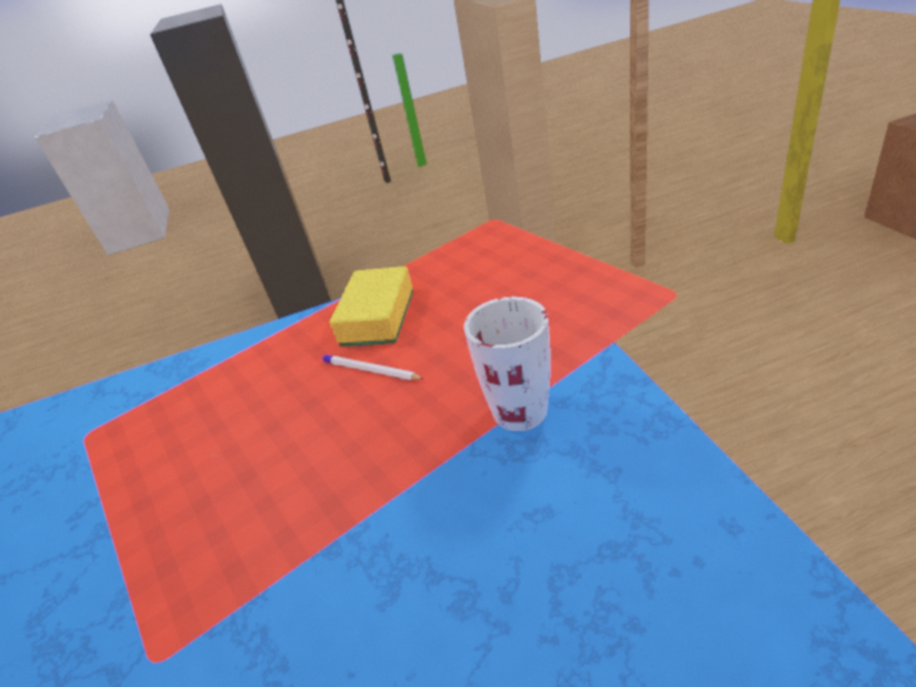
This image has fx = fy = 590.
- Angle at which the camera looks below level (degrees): 37 degrees
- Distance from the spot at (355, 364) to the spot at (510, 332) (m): 0.196 m
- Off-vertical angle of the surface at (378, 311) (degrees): 88 degrees
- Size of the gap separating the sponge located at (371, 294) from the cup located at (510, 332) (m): 0.156 m
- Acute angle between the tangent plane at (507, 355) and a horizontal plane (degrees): 89 degrees
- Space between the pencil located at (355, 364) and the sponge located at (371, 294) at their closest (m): 0.021 m
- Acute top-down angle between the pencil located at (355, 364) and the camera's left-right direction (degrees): 27 degrees
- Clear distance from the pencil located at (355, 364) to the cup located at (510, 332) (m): 0.086 m
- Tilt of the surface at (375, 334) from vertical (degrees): 1 degree
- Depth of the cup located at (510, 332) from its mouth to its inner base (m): 0.103 m
